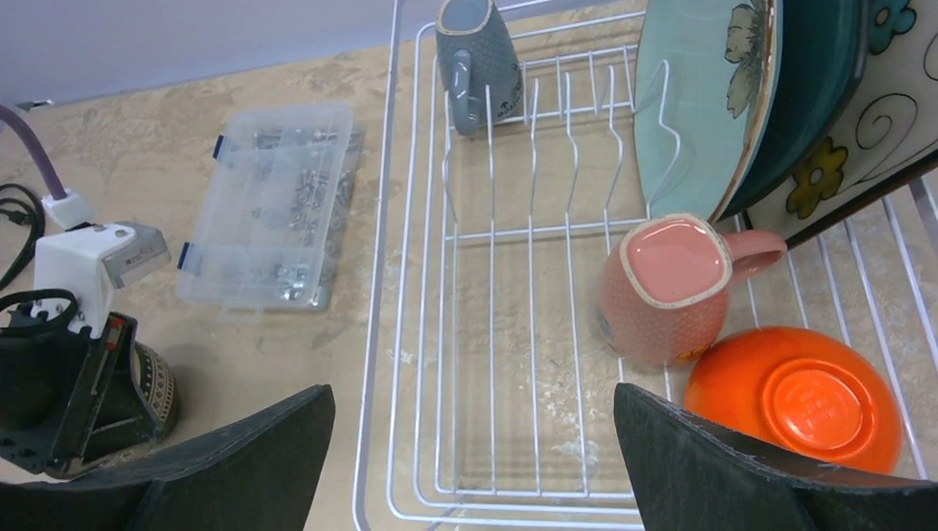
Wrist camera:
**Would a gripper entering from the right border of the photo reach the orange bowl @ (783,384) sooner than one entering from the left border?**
yes

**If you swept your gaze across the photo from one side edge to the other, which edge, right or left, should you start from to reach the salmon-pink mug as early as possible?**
right

